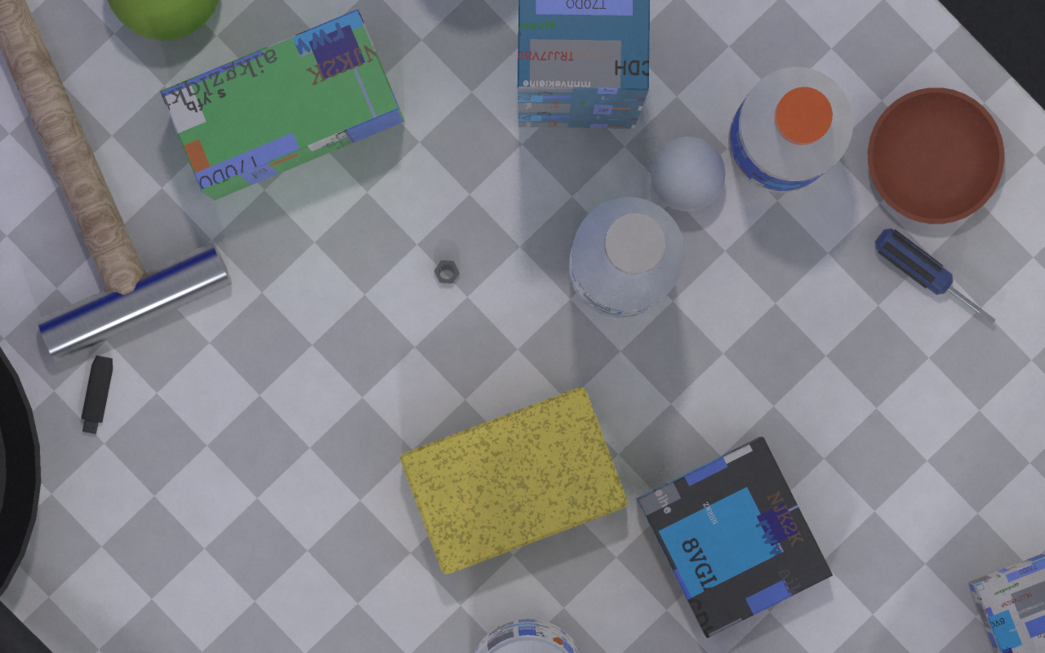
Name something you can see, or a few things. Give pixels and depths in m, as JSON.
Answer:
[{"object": "nut", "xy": [441, 265], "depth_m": 1.686}]

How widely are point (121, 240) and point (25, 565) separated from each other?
0.645ft

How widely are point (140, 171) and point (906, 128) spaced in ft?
1.460

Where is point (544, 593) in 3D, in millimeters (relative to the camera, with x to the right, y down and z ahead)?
(13, 154, 1687)

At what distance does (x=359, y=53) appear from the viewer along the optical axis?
1.625 metres

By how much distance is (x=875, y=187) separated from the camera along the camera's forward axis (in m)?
1.677

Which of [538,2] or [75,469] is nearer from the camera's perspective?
[538,2]

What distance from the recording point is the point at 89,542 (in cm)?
168.8

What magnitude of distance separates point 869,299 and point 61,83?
483mm

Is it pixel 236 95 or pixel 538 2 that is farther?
pixel 236 95

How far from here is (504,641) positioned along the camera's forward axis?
5.187 feet

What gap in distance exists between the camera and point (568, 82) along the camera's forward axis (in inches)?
58.72

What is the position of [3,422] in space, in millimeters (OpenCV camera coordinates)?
(-298, 55, 1680)

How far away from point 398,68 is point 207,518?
28.4 cm

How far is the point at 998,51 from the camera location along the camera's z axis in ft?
8.540

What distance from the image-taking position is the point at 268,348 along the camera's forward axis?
1.691 meters

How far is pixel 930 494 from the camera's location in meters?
1.688
